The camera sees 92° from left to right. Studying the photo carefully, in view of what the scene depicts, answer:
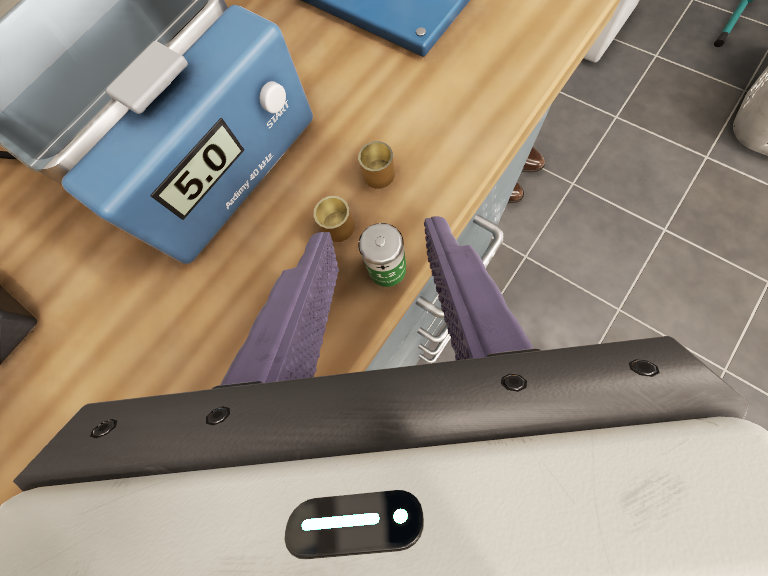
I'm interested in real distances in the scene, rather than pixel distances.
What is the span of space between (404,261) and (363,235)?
0.033m

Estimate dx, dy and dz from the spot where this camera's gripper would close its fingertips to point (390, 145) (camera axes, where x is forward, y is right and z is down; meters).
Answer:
(0.074, 0.007, -0.083)

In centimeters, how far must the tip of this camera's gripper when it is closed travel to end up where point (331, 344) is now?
7.7

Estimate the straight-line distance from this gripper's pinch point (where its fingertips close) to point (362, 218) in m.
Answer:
0.066

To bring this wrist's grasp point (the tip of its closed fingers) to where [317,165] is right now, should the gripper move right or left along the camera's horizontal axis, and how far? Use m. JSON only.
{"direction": "left", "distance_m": 0.048}

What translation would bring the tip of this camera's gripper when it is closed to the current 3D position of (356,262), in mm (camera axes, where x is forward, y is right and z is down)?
(51, -17, 6)

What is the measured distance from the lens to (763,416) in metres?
0.976

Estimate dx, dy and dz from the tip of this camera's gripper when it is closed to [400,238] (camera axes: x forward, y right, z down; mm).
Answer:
(2, 11, -4)

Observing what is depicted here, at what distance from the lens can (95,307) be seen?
0.267 m

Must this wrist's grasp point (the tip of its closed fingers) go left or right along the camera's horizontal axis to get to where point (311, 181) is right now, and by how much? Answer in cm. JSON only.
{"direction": "left", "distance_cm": 5.2}

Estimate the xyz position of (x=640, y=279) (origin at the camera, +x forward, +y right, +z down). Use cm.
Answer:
(110.3, 75.7, -2.5)

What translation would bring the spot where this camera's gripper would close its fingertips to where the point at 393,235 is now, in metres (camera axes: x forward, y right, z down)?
(0.003, 0.008, -0.006)

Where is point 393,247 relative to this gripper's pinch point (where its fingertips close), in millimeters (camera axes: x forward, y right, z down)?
(1, 7, 1)

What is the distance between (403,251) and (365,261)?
0.074ft

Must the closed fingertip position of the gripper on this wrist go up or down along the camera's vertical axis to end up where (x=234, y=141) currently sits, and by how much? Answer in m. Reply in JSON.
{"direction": "up", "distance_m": 0.069}

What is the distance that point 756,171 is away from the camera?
1162 mm

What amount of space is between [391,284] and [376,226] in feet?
0.154

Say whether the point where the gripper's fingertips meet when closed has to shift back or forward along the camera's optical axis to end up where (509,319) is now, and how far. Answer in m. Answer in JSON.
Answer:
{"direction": "back", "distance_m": 0.100}

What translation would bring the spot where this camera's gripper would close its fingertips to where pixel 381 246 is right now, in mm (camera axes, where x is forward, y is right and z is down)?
(1, 1, 1)

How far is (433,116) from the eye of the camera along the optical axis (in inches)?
11.22
